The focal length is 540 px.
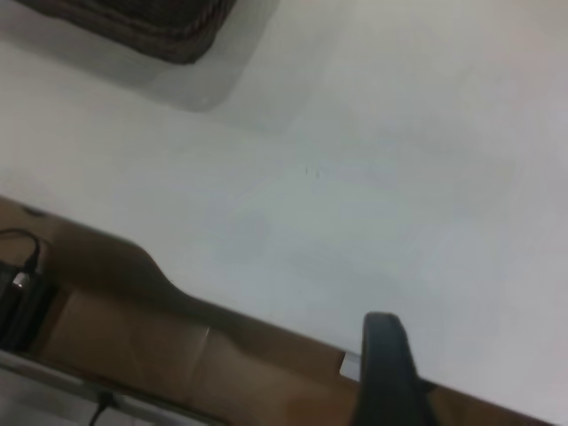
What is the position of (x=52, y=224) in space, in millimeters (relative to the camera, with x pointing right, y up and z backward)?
(-574, -17, -1380)

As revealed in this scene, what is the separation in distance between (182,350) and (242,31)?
3.234ft

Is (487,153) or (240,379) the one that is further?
(240,379)

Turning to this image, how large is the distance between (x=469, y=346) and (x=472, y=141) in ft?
0.558

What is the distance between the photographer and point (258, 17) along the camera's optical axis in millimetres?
487

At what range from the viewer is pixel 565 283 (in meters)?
0.430

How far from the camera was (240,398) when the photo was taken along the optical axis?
1293 millimetres

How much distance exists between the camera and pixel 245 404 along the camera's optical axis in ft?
4.236

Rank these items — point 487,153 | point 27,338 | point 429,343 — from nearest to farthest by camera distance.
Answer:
point 429,343
point 487,153
point 27,338

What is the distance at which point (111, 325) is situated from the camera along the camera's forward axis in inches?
52.10

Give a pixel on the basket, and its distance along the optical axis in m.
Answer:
[152, 22], 0.375 m

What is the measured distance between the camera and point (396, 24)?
0.488m

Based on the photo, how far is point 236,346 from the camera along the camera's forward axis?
132.2 cm

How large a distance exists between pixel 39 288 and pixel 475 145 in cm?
112.1

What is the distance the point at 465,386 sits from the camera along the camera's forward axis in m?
0.409

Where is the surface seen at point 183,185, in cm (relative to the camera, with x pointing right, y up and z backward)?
(-7.9, 2.7, -44.4)

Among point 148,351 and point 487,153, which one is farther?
point 148,351

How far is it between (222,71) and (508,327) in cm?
31.5
